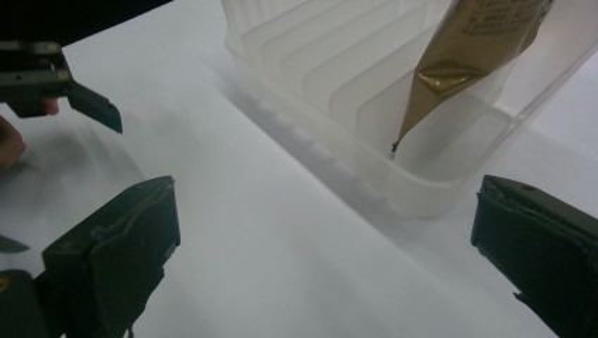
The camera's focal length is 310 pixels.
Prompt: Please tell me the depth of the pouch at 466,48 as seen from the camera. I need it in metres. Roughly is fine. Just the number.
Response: 0.14

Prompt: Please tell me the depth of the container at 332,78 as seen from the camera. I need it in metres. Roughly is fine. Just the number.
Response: 0.21

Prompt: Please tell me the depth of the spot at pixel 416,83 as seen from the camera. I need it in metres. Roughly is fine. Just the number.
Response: 0.17

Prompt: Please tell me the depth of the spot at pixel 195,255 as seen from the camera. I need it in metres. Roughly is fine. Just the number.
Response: 0.20

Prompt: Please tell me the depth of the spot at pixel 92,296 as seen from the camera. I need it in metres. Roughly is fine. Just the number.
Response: 0.06

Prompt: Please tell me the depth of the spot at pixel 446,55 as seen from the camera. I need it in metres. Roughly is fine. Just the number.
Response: 0.15

